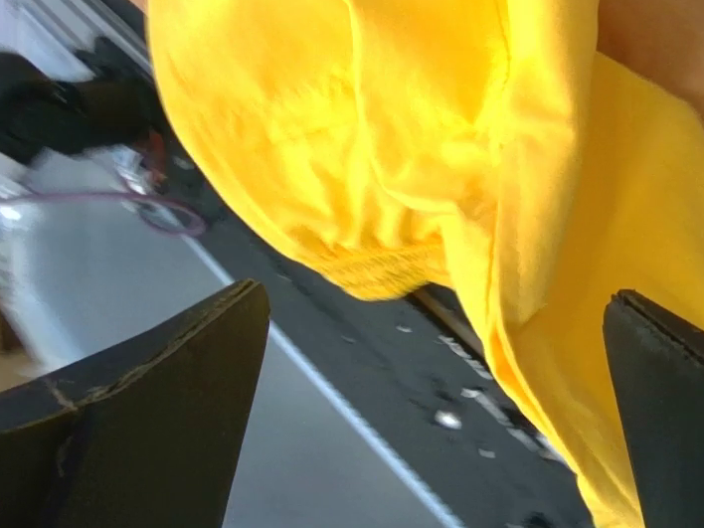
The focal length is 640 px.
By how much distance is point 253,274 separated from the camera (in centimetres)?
56.4

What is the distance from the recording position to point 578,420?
0.213 meters

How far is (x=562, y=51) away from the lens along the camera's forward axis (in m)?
0.200

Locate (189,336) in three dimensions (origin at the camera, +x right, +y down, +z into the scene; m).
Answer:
(-0.027, 0.012, 0.114)

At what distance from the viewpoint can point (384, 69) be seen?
0.236 m

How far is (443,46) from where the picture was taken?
23.5 cm

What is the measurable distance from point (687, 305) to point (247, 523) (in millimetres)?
582

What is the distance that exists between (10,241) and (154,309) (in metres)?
0.409

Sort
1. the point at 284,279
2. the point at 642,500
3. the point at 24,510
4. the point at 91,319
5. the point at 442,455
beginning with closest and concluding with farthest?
the point at 24,510, the point at 642,500, the point at 442,455, the point at 284,279, the point at 91,319

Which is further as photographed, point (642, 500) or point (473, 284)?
point (473, 284)

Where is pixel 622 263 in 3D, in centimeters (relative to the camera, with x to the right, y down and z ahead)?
(10.5, 0.0, 23.8)

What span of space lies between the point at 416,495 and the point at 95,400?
42.8 cm

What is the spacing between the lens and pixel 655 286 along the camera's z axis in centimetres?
23.4

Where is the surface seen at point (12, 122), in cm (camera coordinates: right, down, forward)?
(-25.2, -10.7, 50.7)

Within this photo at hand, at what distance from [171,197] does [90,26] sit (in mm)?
206

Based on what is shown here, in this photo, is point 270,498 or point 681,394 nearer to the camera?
point 681,394

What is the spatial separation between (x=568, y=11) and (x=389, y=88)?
0.070 metres

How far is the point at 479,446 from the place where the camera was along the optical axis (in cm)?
41.9

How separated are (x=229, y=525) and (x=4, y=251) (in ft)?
1.854

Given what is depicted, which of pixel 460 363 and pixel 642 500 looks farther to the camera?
pixel 460 363

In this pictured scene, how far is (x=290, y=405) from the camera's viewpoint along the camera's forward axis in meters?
0.573

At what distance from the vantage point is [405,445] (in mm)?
473

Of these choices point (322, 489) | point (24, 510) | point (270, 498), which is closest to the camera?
point (24, 510)
